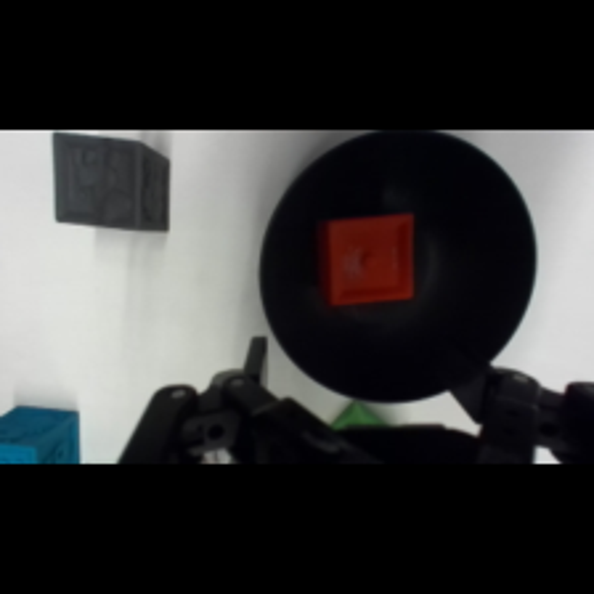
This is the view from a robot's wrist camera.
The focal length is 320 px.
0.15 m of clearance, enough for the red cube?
Yes
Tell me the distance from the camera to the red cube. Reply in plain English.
0.222 m from the camera.
